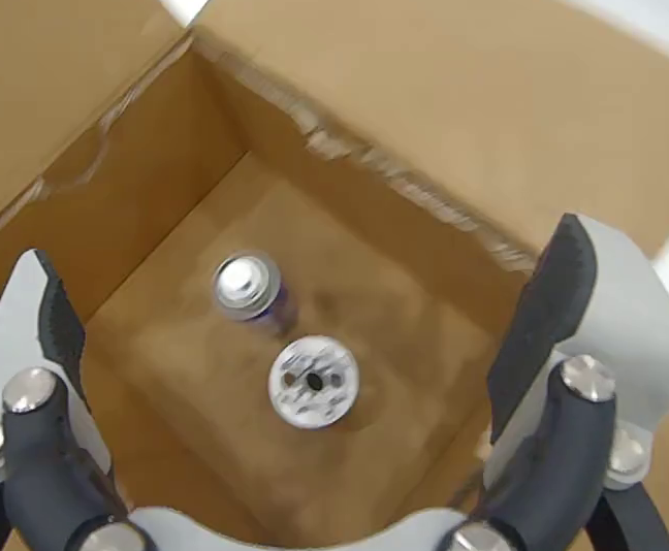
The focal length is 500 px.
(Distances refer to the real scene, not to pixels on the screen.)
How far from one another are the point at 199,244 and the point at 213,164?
2.72 inches

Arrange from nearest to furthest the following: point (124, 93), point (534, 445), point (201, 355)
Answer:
1. point (534, 445)
2. point (124, 93)
3. point (201, 355)

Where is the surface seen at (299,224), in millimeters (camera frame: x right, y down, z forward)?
(-32, -40, 424)

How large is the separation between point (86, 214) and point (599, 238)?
0.341m

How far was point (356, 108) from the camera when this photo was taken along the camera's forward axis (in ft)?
0.890

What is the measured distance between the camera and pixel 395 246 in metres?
0.369

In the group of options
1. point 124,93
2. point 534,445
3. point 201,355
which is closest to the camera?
point 534,445

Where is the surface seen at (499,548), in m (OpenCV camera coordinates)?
(0.019, 0.032, 0.063)

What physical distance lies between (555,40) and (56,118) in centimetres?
29.4

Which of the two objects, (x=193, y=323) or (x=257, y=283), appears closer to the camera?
(x=257, y=283)

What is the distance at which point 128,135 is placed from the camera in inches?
12.90

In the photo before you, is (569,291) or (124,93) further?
(124,93)

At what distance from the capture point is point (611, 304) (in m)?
0.082

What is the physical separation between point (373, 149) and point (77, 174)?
19.7cm

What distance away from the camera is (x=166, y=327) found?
414 millimetres

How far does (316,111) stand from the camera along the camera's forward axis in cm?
28.1

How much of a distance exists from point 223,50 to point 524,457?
29.4 cm

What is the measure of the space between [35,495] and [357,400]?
0.331m

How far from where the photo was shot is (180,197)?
16.24 inches

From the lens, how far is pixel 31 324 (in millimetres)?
93

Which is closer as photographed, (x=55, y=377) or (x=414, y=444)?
(x=55, y=377)

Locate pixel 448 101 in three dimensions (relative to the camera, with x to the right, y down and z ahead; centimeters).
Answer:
(6.0, -9.1, 25.9)

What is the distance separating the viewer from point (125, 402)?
1.228 feet
